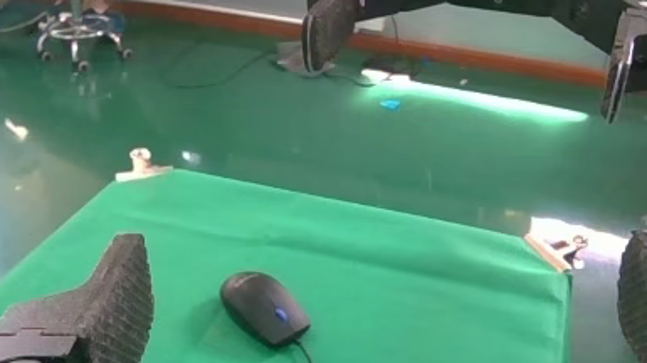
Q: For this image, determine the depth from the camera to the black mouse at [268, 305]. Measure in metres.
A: The depth is 0.709 metres.
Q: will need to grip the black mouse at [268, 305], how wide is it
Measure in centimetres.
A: Somewhere near 5.8 centimetres.
